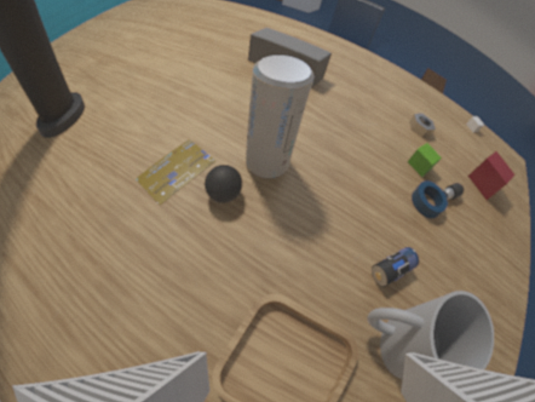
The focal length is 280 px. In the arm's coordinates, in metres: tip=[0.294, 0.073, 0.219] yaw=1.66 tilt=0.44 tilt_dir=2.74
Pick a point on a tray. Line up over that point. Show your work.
Tray: pixel (286, 366)
Spot straight below the gripper: (270, 365)
Offset right in the image ~ 0.014 m
Offset up in the image ~ 0.000 m
Image right, in the arm's axes = (cos(yaw), sin(yaw)) = (cos(1.66), sin(1.66)) = (-0.089, 0.996)
Image up, in the arm's axes = (-sin(yaw), cos(yaw)) = (-0.996, -0.089)
Move = offset right * image right + offset up * image up = 0.014 * (-0.089, 0.996) + 0.000 * (-0.996, -0.089) = (-0.001, 0.014) m
Target = tip + move = (0.294, 0.073) + (-0.001, 0.014) = (0.293, 0.087) m
Length of the move = sqrt((-0.001)**2 + 0.014**2) = 0.014 m
Lined up before the move (within 0.02 m)? 0.014 < 0.02, so yes
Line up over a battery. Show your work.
Battery: pixel (395, 266)
Spot straight below the gripper: (270, 365)
Offset right in the image ~ 0.121 m
Offset up in the image ~ 0.096 m
Image right, in the arm's axes = (cos(yaw), sin(yaw)) = (cos(1.66), sin(1.66)) = (-0.089, 0.996)
Image up, in the arm's axes = (-sin(yaw), cos(yaw)) = (-0.996, -0.089)
Move = offset right * image right + offset up * image up = 0.121 * (-0.089, 0.996) + 0.096 * (-0.996, -0.089) = (-0.106, 0.112) m
Target = tip + move = (0.294, 0.073) + (-0.106, 0.112) = (0.188, 0.185) m
Length of the move = sqrt((-0.106)**2 + 0.112**2) = 0.154 m
Lined up before the move (within 0.02 m)? 0.154 >= 0.02, so no
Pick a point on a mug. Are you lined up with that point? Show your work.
Mug: pixel (452, 332)
Spot straight below the gripper: (270, 365)
Offset right in the image ~ 0.185 m
Offset up in the image ~ 0.024 m
Image right, in the arm's axes = (cos(yaw), sin(yaw)) = (cos(1.66), sin(1.66)) = (-0.089, 0.996)
Image up, in the arm's axes = (-sin(yaw), cos(yaw)) = (-0.996, -0.089)
Move = offset right * image right + offset up * image up = 0.185 * (-0.089, 0.996) + 0.024 * (-0.996, -0.089) = (-0.040, 0.182) m
Target = tip + move = (0.294, 0.073) + (-0.040, 0.182) = (0.254, 0.255) m
Length of the move = sqrt((-0.040)**2 + 0.182**2) = 0.186 m
Lined up (within 0.02 m)? 0.186 >= 0.02, so no
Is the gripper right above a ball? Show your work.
Ball: pixel (223, 183)
Spot straight below the gripper: (270, 365)
Offset right in the image ~ -0.058 m
Offset up in the image ~ 0.164 m
Image right, in the arm's axes = (cos(yaw), sin(yaw)) = (cos(1.66), sin(1.66)) = (-0.089, 0.996)
Image up, in the arm's axes = (-sin(yaw), cos(yaw)) = (-0.996, -0.089)
Move = offset right * image right + offset up * image up = -0.058 * (-0.089, 0.996) + 0.164 * (-0.996, -0.089) = (-0.158, -0.072) m
Target = tip + move = (0.294, 0.073) + (-0.158, -0.072) = (0.136, 0.001) m
Length of the move = sqrt((-0.158)**2 + (-0.072)**2) = 0.174 m
Lined up (within 0.02 m)? 0.174 >= 0.02, so no
